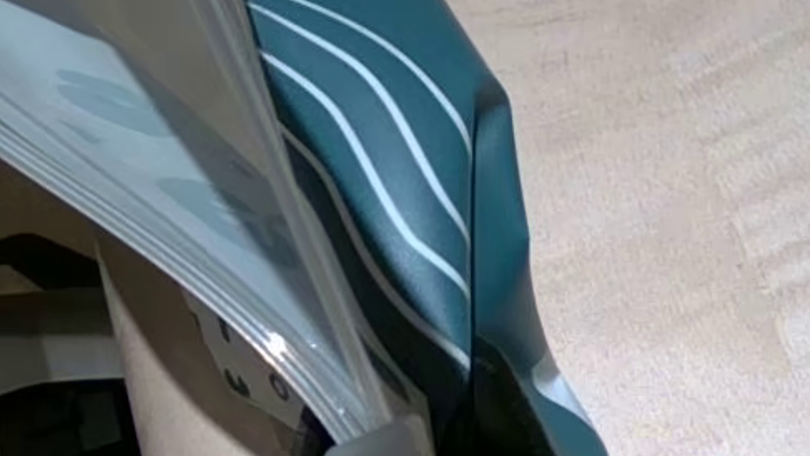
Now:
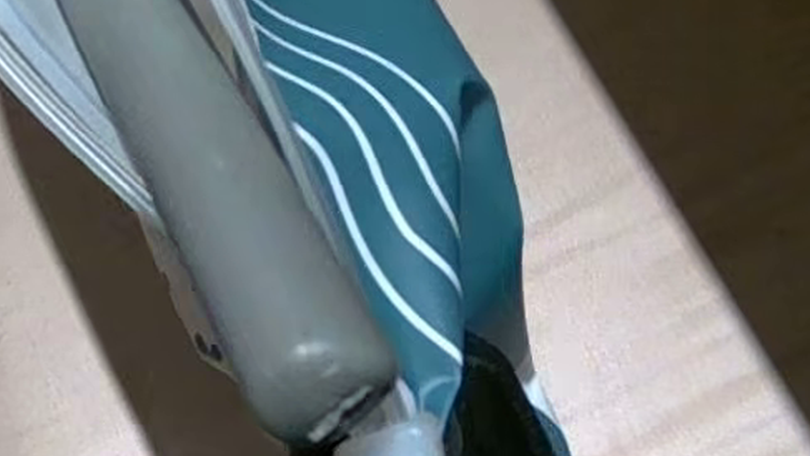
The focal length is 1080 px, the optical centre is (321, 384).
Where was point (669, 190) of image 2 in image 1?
out of view
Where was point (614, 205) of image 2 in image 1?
out of view
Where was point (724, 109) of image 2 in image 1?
out of view
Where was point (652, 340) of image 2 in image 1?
out of view
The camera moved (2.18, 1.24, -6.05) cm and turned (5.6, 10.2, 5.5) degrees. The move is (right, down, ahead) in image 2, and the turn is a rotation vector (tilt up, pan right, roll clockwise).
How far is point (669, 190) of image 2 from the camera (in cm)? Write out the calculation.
Match in image 1: out of view, so can't triangulate
Depth by eye ≈ 28.7 cm
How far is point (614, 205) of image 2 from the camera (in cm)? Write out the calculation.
Match in image 1: out of view, so can't triangulate
Depth by eye ≈ 28.6 cm
